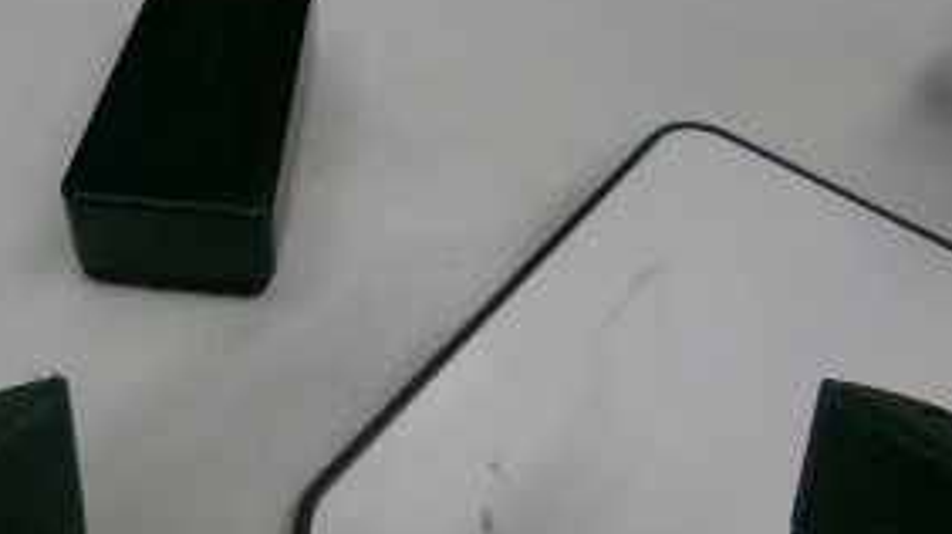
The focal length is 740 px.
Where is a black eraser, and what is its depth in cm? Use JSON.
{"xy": [173, 180], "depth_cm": 17.1}
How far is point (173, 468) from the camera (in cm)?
16.1
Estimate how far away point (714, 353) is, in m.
0.188
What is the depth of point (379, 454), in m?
0.163
